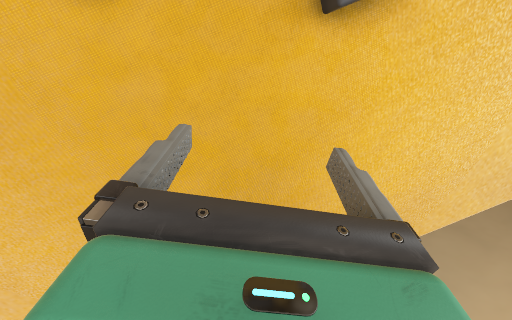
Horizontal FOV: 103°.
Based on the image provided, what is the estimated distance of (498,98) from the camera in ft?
1.220

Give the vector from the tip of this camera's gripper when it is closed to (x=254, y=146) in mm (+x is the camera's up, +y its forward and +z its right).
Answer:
(12, 170, -7)

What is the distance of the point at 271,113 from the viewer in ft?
1.037

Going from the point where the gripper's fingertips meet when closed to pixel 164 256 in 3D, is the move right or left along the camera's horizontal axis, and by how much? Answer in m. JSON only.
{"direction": "left", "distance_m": 0.030}

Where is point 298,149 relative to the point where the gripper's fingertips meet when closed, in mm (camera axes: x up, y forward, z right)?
(8, 185, 67)

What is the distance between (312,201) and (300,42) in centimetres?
27.4

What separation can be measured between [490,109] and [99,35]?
635 mm

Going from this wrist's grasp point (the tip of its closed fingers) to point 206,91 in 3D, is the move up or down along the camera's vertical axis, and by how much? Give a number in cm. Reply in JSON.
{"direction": "up", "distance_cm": 8.6}

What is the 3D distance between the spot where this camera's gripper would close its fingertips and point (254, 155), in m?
0.176

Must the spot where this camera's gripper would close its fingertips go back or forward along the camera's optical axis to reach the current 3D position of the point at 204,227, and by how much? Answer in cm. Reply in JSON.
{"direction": "back", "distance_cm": 9.8}

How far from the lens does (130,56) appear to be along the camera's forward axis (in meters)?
0.258

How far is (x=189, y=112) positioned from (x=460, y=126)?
0.485 metres

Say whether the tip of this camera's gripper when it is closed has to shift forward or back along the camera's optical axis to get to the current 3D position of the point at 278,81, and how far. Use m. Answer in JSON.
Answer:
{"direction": "forward", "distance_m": 0.134}

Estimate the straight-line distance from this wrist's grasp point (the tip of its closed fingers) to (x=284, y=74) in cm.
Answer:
17.7

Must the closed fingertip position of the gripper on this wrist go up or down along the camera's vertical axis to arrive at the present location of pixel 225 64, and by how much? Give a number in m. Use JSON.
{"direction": "up", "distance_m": 0.119}

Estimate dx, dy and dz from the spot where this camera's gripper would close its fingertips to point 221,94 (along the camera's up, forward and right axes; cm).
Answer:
(8.3, 12.9, -5.4)

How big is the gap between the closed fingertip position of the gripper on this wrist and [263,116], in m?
0.162

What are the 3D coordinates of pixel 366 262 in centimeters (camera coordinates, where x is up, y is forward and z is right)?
(-3.3, 6.7, 3.6)

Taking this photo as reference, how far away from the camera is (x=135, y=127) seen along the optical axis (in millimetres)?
293

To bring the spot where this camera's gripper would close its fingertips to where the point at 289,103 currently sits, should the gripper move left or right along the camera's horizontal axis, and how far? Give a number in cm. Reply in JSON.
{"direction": "right", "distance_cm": 4.6}
